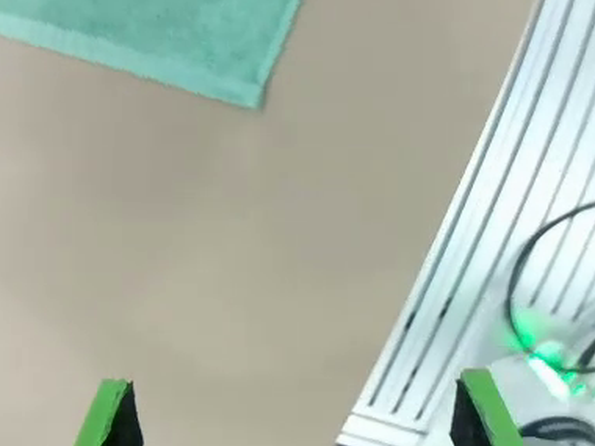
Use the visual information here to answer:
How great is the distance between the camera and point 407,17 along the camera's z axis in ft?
1.246

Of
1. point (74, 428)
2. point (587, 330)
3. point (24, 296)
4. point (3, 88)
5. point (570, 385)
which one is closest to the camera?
point (3, 88)

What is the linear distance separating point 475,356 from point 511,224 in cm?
15.3

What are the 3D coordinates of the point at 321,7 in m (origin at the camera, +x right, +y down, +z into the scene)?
(0.017, -0.152, 0.381)

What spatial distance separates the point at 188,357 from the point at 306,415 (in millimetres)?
111

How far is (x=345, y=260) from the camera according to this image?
42.8 centimetres

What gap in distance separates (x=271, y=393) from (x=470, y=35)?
32.4 centimetres

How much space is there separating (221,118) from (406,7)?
0.155 metres

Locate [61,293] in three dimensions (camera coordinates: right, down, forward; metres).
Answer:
(-0.198, 0.059, 0.448)

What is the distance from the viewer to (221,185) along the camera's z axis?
1.370 ft

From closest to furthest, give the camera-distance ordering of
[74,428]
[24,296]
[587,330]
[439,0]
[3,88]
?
[439,0]
[3,88]
[24,296]
[74,428]
[587,330]

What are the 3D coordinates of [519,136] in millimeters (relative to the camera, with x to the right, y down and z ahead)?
(221, -86, 535)

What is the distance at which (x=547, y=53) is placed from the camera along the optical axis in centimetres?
51.2

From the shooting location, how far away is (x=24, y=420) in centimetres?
48.7

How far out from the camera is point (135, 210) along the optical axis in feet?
1.396

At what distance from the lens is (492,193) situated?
551 millimetres

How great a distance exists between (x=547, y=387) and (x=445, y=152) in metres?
0.281

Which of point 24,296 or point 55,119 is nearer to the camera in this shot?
point 55,119

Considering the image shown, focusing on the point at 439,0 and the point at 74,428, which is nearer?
the point at 439,0

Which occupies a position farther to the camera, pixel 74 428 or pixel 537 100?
pixel 537 100

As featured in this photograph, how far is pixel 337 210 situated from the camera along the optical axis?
0.418m

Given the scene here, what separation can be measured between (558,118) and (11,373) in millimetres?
587

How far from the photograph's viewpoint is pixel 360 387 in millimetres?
456
